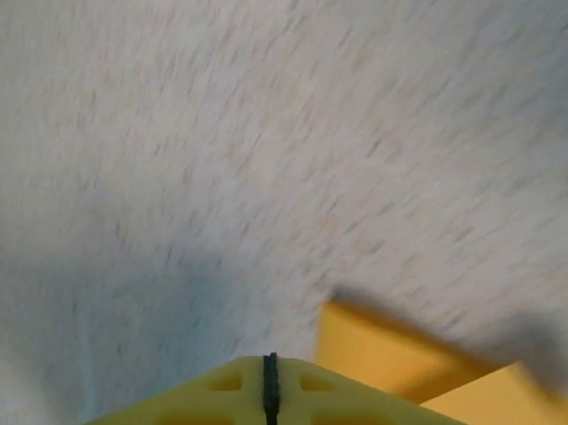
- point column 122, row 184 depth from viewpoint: 29 cm
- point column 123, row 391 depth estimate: 30 cm
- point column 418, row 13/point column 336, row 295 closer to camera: Point column 418, row 13
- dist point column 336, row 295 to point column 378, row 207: 4 cm
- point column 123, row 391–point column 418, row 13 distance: 26 cm
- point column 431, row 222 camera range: 16 cm
